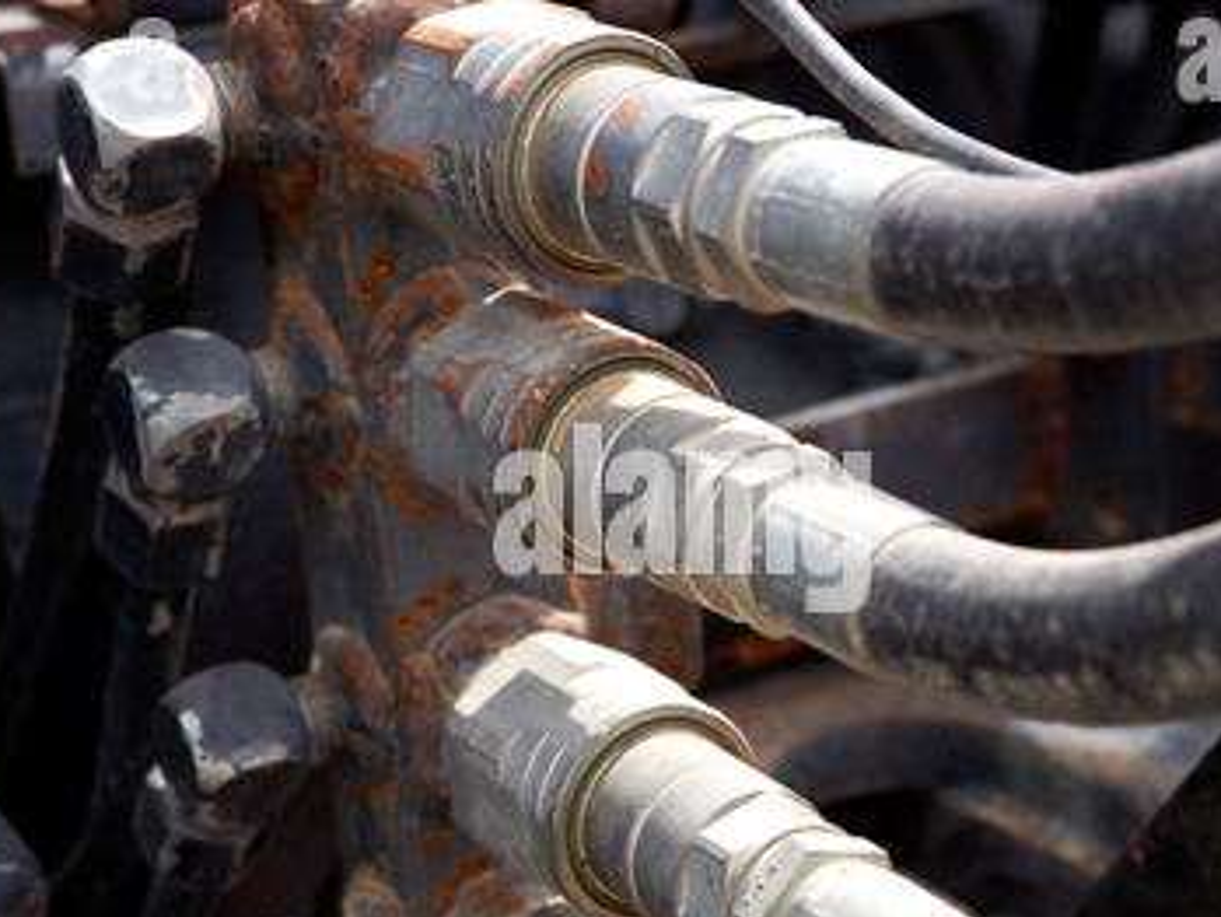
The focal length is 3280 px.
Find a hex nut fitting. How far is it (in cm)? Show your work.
Pixel: (558, 750)
Edge pixels: (488, 848), (624, 656)
Size in the image = sqrt((624 - 488)^2 + (848 - 656)^2) = 235 px
Physical size ≈ 4.4 cm
Depth = focal length * physical size / size in the image = 3280 * 4.4 / 235 = 61.4 cm
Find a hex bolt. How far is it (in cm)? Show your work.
Pixel: (183, 449)
Edge pixels: (141, 586), (215, 337)
Size in the image = sqrt((215 - 141)^2 + (586 - 337)^2) = 260 px
Physical size ≈ 4.9 cm
Depth = focal length * physical size / size in the image = 3280 * 4.9 / 260 = 61.8 cm
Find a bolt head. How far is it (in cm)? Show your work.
Pixel: (141, 127)
Edge pixels: (110, 40), (169, 208)
Size in the image = sqrt((169 - 110)^2 + (208 - 40)^2) = 178 px
Physical size ≈ 3.3 cm
Depth = focal length * physical size / size in the image = 3280 * 3.3 / 178 = 60.8 cm
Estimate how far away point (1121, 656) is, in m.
0.48
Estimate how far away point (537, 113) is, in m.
0.57
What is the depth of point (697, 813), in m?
0.58
